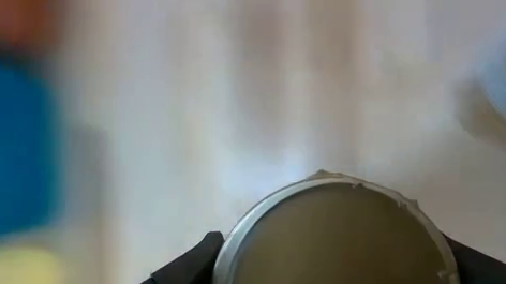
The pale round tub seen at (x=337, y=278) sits 33 mm from the gripper's fingertips.
